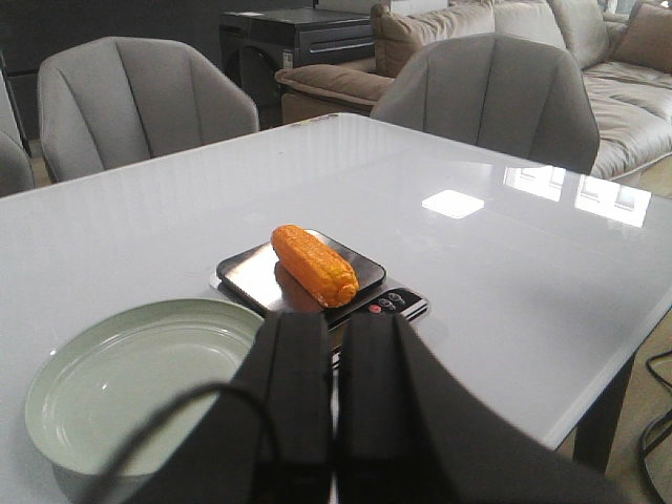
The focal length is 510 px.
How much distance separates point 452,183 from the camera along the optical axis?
0.84 m

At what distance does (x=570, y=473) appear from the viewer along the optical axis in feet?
0.21

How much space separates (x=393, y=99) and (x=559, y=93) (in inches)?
13.96

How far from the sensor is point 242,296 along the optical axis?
509 mm

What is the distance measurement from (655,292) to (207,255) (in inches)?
20.35

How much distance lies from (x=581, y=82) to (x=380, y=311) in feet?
2.85

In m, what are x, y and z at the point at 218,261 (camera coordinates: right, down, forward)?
(-0.144, 0.041, 0.628)

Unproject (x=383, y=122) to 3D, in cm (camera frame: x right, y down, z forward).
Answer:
(10.5, -23.8, 115.1)

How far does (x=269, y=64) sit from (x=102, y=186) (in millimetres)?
1529

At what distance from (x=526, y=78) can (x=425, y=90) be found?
221mm

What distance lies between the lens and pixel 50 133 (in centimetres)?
102.4

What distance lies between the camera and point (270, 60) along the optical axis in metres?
2.21

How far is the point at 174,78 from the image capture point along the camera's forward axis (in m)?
1.23

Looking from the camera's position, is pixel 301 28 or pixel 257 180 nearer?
pixel 257 180

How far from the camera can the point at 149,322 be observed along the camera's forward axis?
19.68 inches

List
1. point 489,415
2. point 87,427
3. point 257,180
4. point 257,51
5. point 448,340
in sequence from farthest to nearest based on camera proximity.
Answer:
point 257,51 > point 257,180 > point 448,340 > point 87,427 > point 489,415

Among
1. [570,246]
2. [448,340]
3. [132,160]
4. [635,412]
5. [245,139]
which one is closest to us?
[448,340]

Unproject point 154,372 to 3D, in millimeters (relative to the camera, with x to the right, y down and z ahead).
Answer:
(-159, 125, 452)

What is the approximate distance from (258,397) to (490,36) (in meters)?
1.25

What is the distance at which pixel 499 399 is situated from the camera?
43.3 centimetres

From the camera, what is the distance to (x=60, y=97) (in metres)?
1.07

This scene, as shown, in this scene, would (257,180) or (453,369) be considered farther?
(257,180)

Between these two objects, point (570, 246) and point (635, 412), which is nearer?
point (570, 246)
